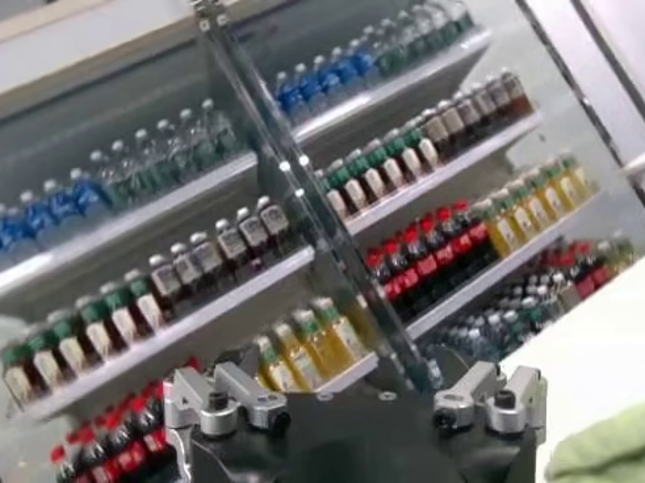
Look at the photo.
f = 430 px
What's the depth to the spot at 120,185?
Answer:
around 129.2 centimetres
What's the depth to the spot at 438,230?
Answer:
around 141.0 centimetres
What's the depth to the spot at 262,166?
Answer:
around 131.6 centimetres
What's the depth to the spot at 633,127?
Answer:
around 227.3 centimetres
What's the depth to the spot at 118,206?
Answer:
around 128.8 centimetres
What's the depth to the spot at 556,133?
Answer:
around 156.0 centimetres
